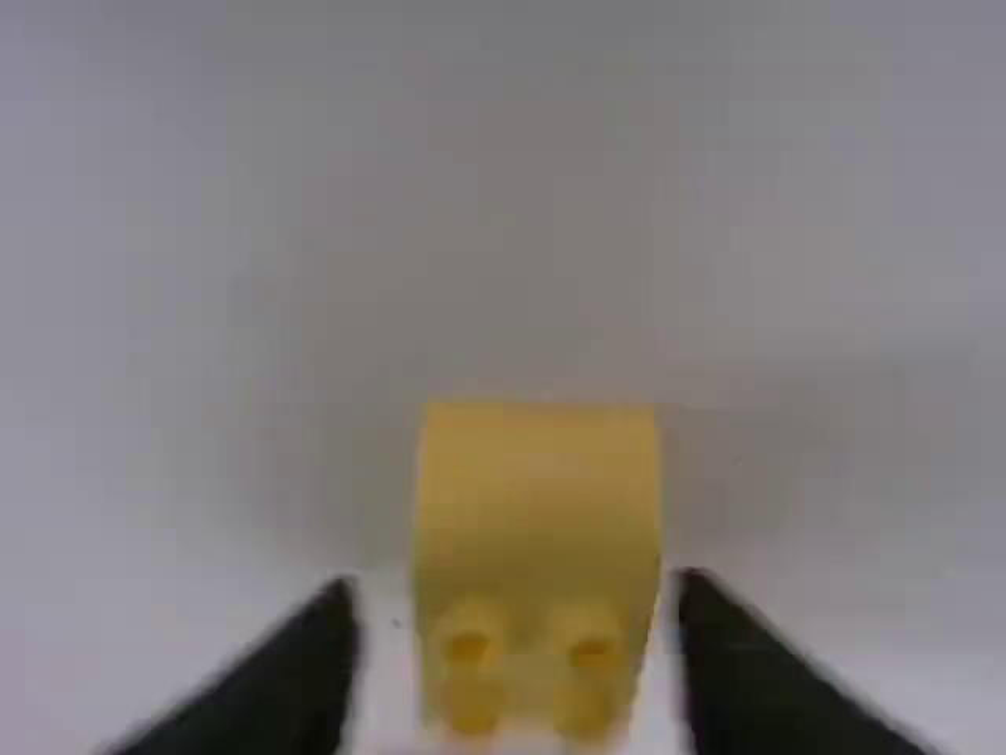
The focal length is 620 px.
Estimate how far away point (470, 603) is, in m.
0.076
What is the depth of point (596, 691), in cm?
8.1
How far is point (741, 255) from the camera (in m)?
0.079
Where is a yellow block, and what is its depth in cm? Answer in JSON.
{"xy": [535, 537], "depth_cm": 7.4}
